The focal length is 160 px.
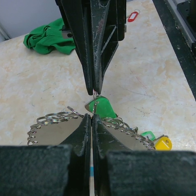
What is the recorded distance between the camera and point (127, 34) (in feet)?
1.546

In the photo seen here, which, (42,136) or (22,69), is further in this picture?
(22,69)

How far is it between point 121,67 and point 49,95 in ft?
0.646

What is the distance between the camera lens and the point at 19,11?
2.284 feet

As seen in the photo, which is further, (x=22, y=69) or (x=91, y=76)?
(x=22, y=69)

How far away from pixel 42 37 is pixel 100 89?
0.459 metres

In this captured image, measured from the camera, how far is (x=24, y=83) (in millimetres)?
477

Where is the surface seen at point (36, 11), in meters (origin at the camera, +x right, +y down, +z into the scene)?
(-0.276, -0.386, 0.695)

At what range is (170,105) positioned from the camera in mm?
300

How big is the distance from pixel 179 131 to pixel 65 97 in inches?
10.02

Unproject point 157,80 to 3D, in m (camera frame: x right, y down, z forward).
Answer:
(0.125, -0.037, 0.342)

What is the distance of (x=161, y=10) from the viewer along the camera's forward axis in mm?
516

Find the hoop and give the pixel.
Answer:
(54,118)

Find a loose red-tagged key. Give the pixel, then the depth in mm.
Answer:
[133,16], 520 mm

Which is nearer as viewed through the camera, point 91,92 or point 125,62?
point 91,92

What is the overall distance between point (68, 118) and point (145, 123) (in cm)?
19.1

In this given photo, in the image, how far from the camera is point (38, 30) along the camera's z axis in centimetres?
55.7

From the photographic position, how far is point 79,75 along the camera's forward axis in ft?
1.396

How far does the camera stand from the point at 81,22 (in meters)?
0.138
